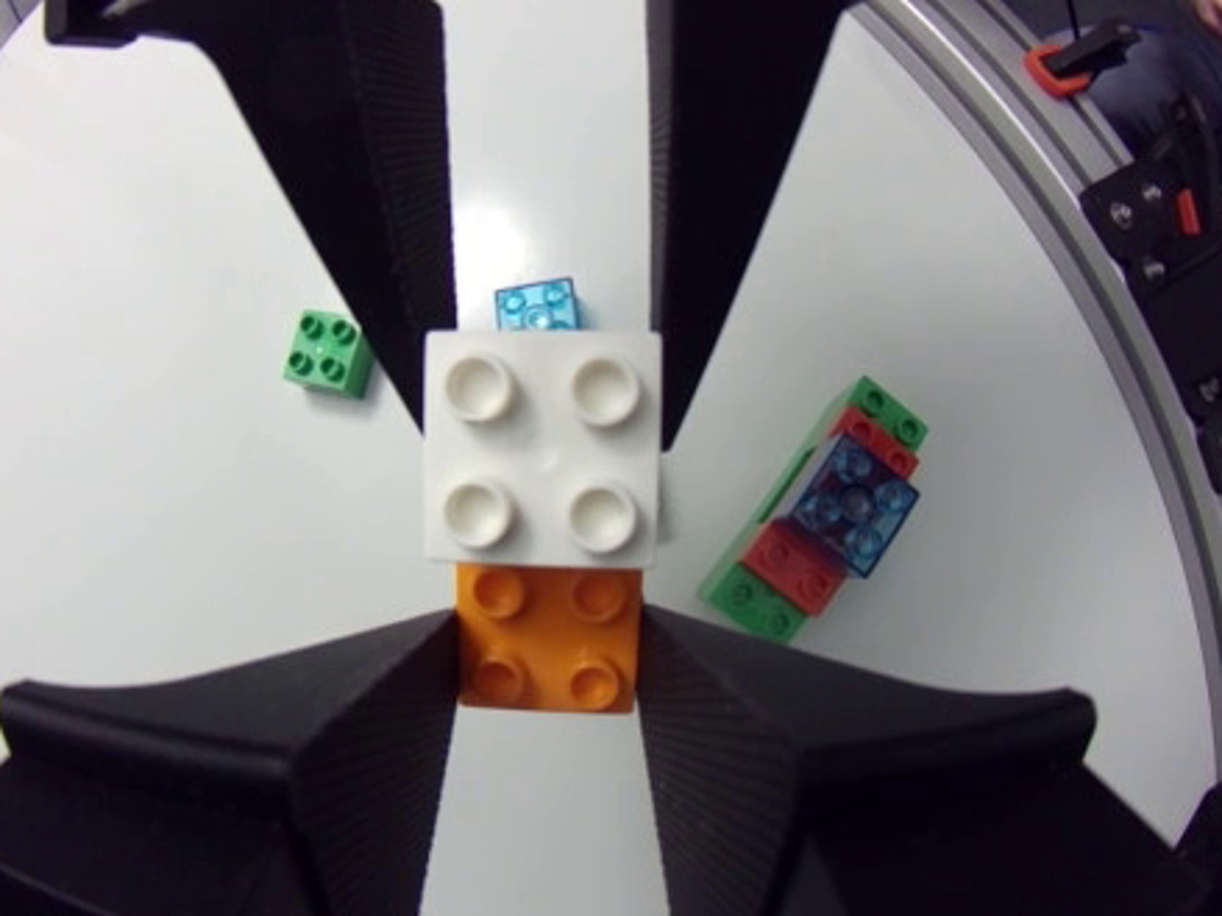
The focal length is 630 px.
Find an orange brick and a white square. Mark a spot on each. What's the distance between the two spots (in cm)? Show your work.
Orange brick: pixel (549, 616), depth ≈ 10.1 cm
White square: pixel (544, 399), depth ≈ 8.1 cm
Offset in the image plane ≈ 3.4 cm
Depth offset = 10.1 − 8.1 = 2.0 cm
Distance = √(offset in the image plane² + depth offset²) = √(3.4² + 2.0²) = 3.9 cm
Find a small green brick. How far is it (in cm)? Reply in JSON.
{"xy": [327, 357], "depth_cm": 24.4}
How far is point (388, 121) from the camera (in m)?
0.07
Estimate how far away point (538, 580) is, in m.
0.10
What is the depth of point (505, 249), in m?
0.26
